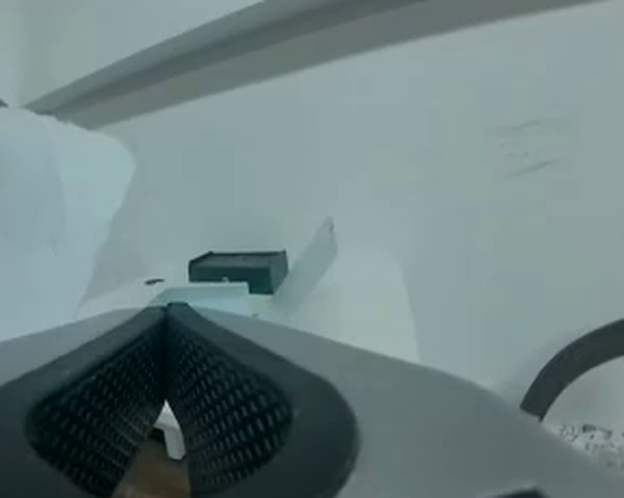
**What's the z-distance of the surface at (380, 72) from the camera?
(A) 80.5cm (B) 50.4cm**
A

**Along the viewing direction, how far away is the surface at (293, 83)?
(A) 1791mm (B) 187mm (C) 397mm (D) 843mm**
D

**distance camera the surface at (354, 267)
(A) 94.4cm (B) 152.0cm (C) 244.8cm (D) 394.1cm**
A

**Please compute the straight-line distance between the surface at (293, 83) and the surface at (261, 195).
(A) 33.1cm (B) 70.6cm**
A

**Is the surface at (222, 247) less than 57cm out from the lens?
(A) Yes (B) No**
B

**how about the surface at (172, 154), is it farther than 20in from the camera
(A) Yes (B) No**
A

